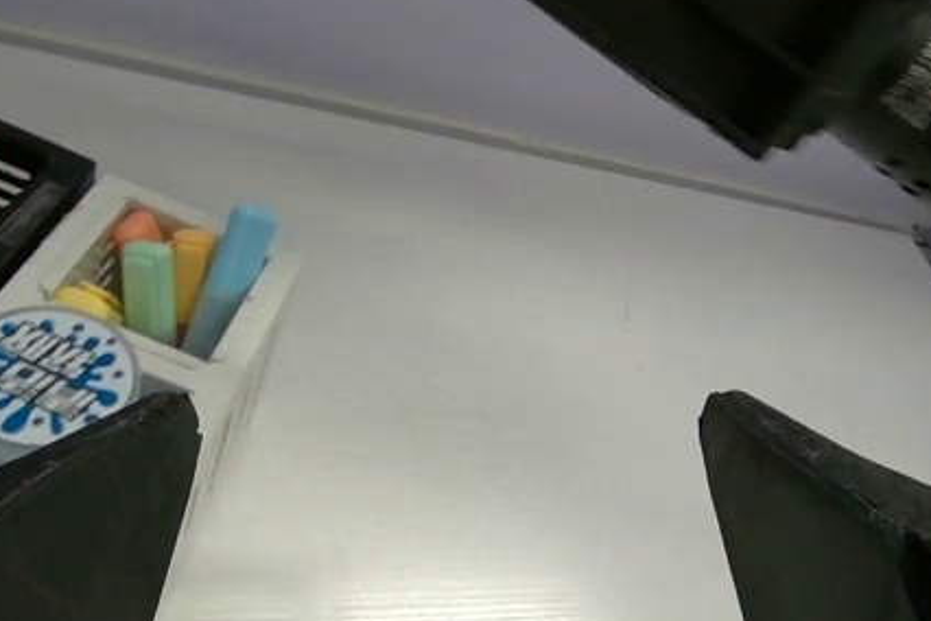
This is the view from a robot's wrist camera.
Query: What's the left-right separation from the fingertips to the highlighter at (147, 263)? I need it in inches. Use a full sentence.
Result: Centering the tool tip on the highlighter at (147, 263) calls for a sideways translation of 5.8 in left.
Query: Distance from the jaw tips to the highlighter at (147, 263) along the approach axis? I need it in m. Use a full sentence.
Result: Counting only the direction the gripper points, the highlighter at (147, 263) is ahead of the jaw tips by 0.186 m.
